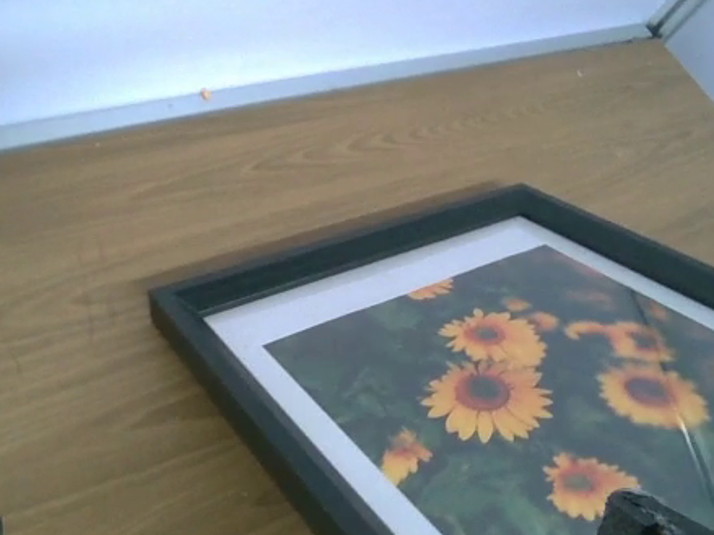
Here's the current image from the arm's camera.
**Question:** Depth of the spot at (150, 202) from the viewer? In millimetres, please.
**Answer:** about 453 mm

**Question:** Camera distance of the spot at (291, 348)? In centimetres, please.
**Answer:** about 37.7 cm

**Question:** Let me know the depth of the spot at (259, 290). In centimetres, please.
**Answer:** about 42.6 cm

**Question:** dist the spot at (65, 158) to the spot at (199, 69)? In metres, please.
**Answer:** about 0.128 m

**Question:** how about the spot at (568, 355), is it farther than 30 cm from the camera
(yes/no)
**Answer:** yes

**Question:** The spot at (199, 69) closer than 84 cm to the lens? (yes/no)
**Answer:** yes

